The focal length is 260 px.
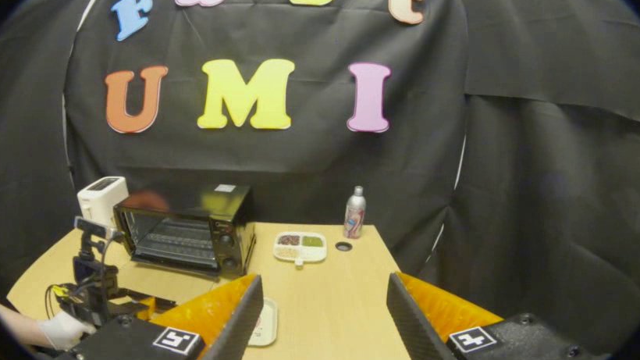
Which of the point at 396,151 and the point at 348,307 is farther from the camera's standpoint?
the point at 396,151

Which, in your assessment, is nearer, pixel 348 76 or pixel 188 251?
pixel 188 251

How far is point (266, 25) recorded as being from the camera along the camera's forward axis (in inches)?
31.84

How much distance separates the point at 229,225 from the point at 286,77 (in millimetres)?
663

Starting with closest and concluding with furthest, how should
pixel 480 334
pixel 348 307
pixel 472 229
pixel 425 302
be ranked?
pixel 480 334, pixel 425 302, pixel 348 307, pixel 472 229

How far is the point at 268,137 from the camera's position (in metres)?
0.92

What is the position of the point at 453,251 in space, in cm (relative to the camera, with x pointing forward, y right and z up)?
(98.4, 61.0, -36.6)

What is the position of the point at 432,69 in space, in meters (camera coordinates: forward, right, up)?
(0.899, 0.481, 0.536)

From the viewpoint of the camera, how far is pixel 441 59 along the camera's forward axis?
0.89 m

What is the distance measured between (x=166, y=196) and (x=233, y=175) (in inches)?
13.87

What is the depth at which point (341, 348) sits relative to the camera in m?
0.37

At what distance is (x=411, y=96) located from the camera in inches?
36.43

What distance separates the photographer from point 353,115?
0.92 meters

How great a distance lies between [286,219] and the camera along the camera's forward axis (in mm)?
1005

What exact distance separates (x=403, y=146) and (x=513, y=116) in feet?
1.56

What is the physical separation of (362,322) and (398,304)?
430 millimetres

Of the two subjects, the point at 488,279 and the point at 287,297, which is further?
the point at 488,279

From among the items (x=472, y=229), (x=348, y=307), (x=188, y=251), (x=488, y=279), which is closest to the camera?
(x=348, y=307)

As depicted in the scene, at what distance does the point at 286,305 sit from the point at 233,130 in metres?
0.71

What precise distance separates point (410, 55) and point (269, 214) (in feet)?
3.10

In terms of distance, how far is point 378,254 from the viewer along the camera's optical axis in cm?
71.9

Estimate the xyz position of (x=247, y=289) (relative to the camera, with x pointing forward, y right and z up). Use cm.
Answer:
(12.3, -4.0, -6.9)

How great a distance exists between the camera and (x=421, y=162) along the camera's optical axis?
0.99m
